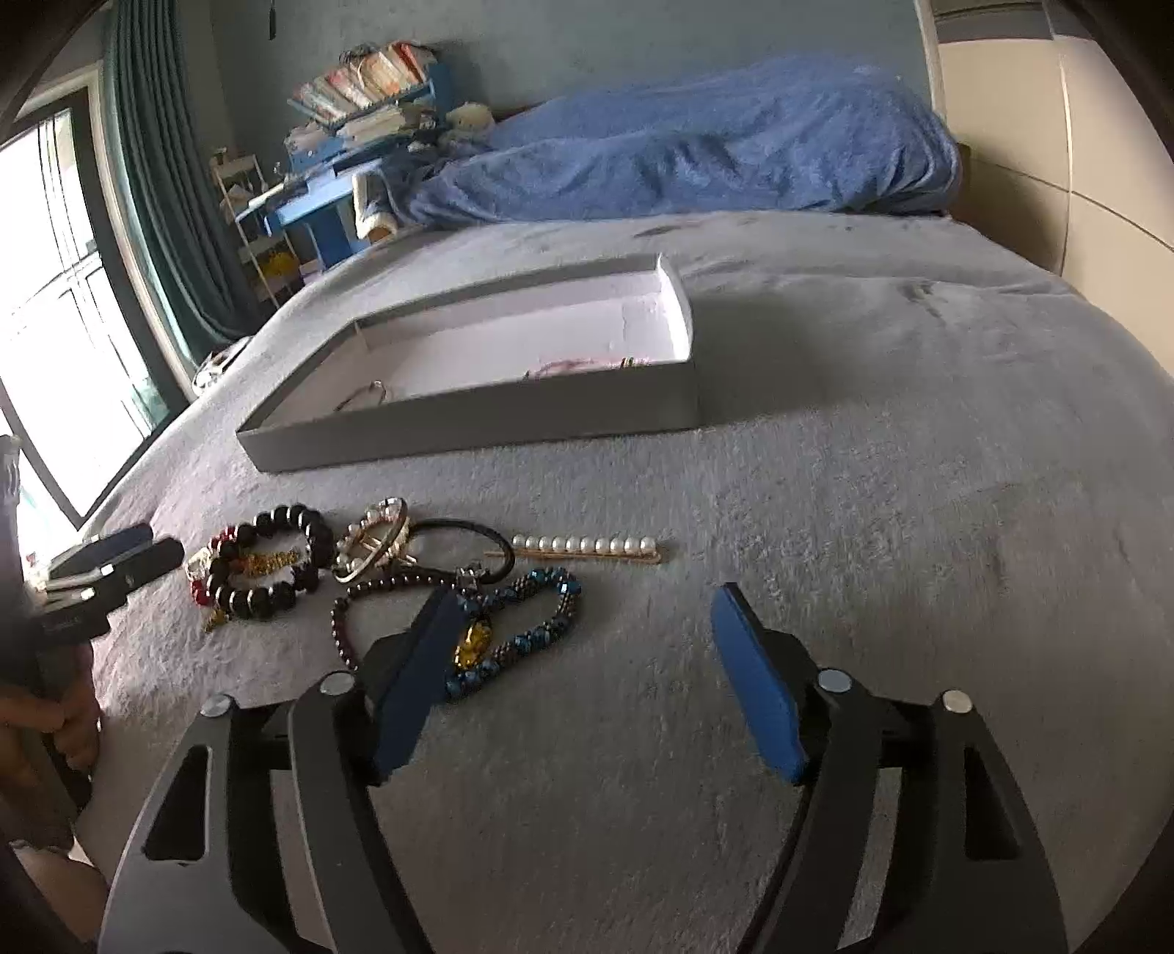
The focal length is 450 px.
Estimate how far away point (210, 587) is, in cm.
17.2
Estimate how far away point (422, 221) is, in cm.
88.5
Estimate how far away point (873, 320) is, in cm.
27.0
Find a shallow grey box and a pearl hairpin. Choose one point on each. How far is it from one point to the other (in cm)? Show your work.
Shallow grey box: at (450, 359), depth ≈ 32.5 cm
Pearl hairpin: at (569, 548), depth ≈ 16.7 cm
Difference across the image ≈ 15.1 cm
Depth difference = 32.5 - 16.7 = 15.8 cm
Total distance = √(difference across the image² + depth difference²) = √(15.1² + 15.8²) = 21.9 cm
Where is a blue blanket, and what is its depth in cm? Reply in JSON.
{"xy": [825, 133], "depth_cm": 57.4}
